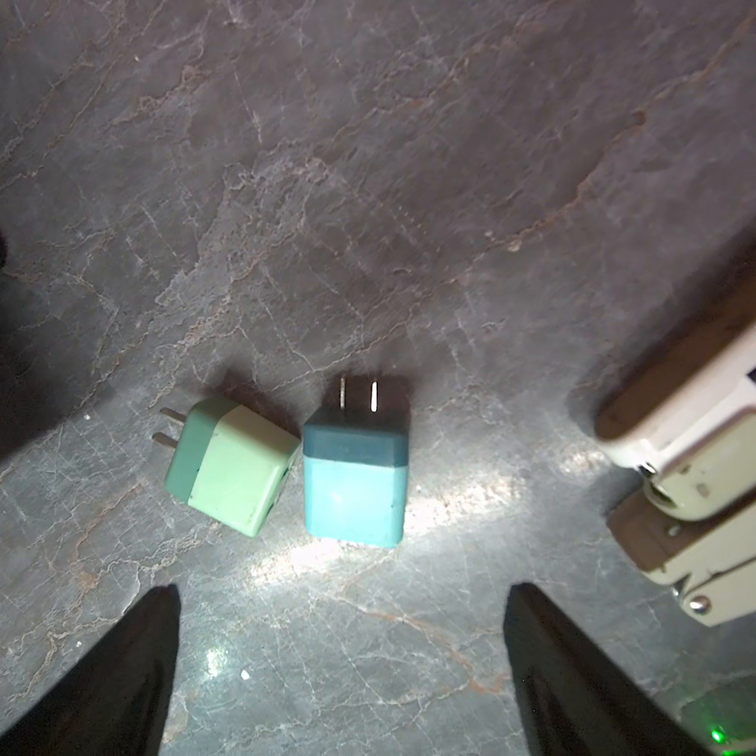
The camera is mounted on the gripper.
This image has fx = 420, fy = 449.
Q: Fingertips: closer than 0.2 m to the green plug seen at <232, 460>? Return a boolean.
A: True
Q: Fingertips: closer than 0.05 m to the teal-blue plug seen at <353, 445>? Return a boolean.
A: False
